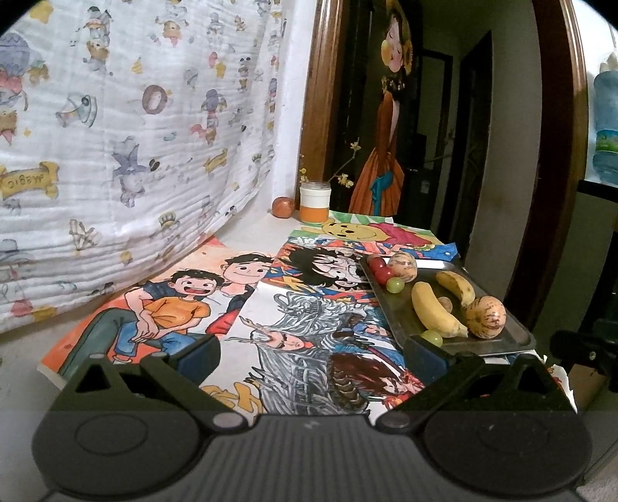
Tell me the distance from the viewpoint to the spot at pixel (448, 109). Report lengths in metres. No need to be exact.
Answer:
2.20
Tell me the distance from the viewpoint to the spot at pixel (160, 321). Report lengths in metres. No need to be exact.
Answer:
0.28
Tell me the distance from the viewpoint to the spot at pixel (151, 83). Report lengths in metres. No need to be exact.
Answer:
0.23
Tell me the distance from the viewpoint to the spot at pixel (387, 294). Report lengths in metres. No need to be exact.
Answer:
0.42
Tell me the distance from the viewpoint to the spot at pixel (222, 89). Report lengths in metres. No need to be exact.
Answer:
0.36
